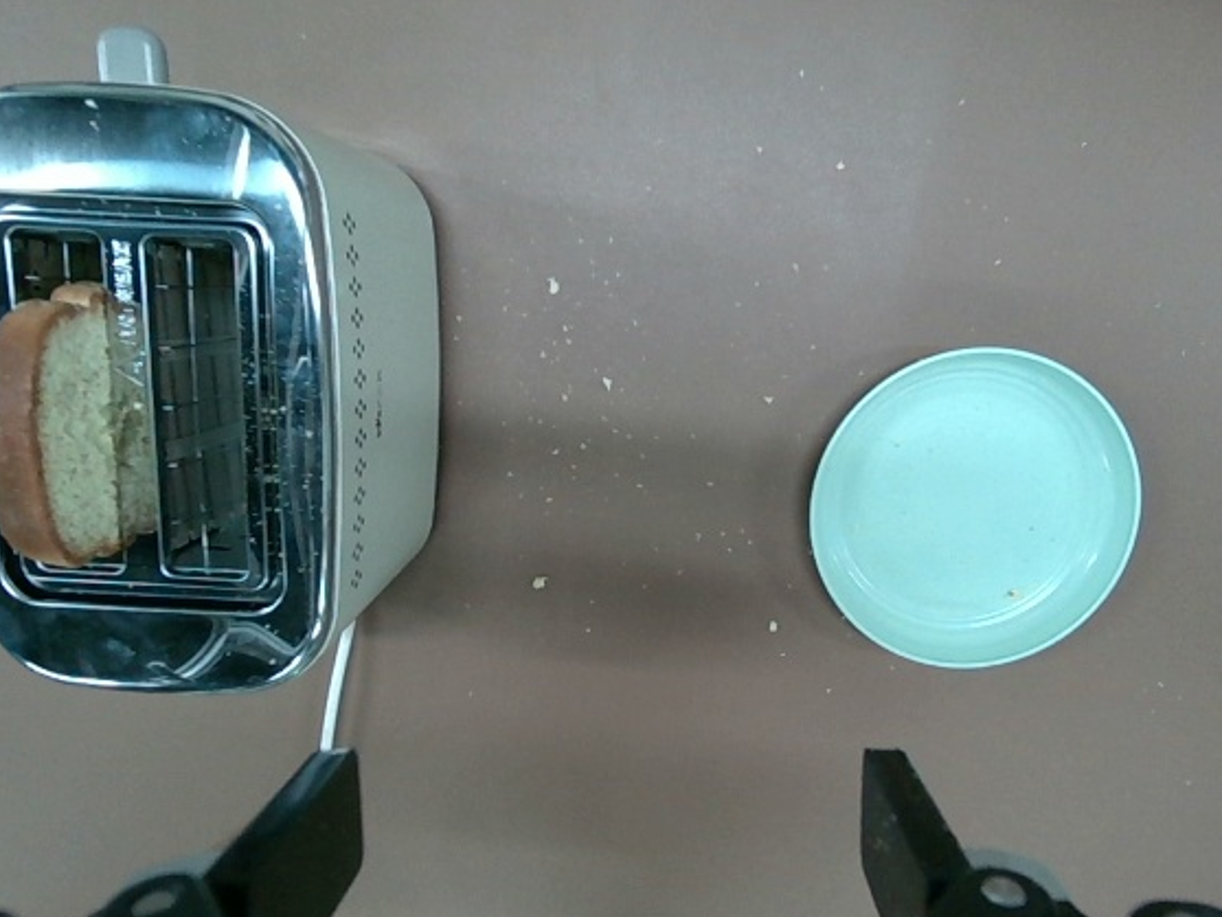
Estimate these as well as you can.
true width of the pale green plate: 20 cm
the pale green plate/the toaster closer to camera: the toaster
